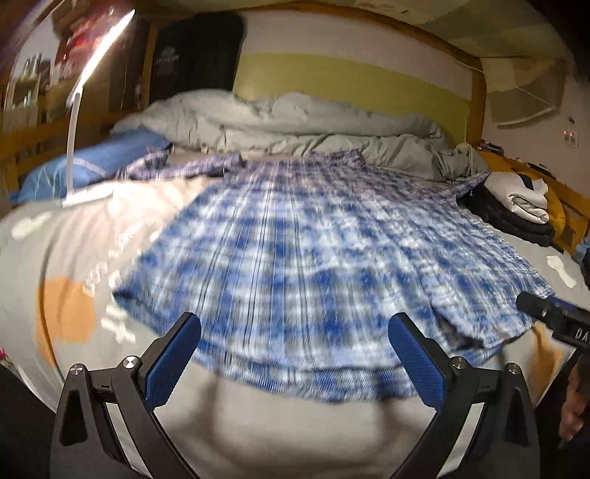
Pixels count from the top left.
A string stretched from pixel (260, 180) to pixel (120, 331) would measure 43.2 cm.
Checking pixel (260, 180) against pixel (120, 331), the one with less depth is pixel (120, 331).
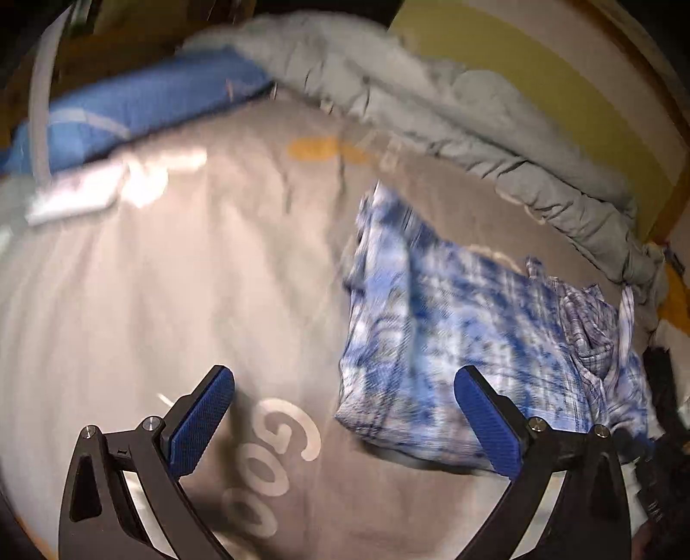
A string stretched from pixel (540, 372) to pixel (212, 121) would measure 57.1 cm.
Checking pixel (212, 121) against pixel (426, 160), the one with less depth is pixel (212, 121).
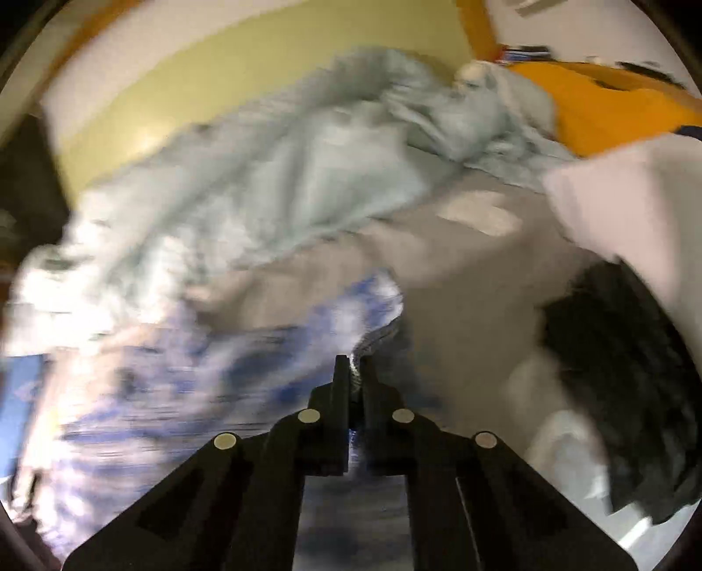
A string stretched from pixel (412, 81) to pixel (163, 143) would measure 58.9 cm.
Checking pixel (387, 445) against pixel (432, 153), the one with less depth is pixel (387, 445).
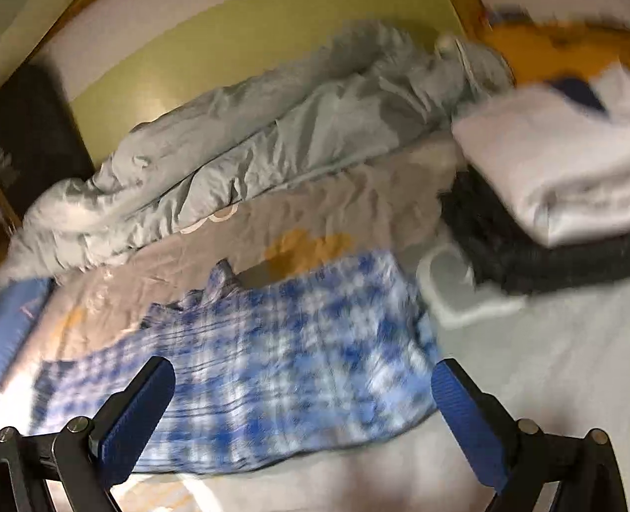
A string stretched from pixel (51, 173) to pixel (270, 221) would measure 101.5 cm.
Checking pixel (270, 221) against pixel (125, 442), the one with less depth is pixel (125, 442).
